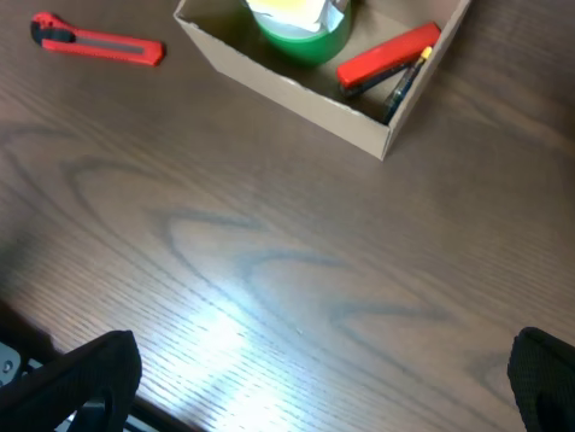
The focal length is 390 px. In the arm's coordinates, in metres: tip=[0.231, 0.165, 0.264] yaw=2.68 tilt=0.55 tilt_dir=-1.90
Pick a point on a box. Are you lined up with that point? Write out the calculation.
Box: pixel (217, 22)
Going straight down, the gripper lands at: (346, 286)
Gap right in the picture ≈ -0.113 m
Gap up in the picture ≈ 0.232 m
Picture right, in the arm's axes = (cos(yaw), sin(yaw)) = (cos(2.68), sin(2.68)) = (-0.895, 0.445)
Picture up, in the arm's axes = (-sin(yaw), cos(yaw)) = (-0.445, -0.895)
Move = gap right × picture right + gap up × picture up = -0.113 × (-0.895, 0.445) + 0.232 × (-0.445, -0.895) = (-0.002, -0.258) m
Goal = tip + move = (0.231, 0.165) + (-0.002, -0.258) = (0.229, -0.093) m
Length of the move = √((-0.002)² + (-0.258)²) = 0.258 m
Lined up (within 0.02 m)? 0.258 ≥ 0.02, so no
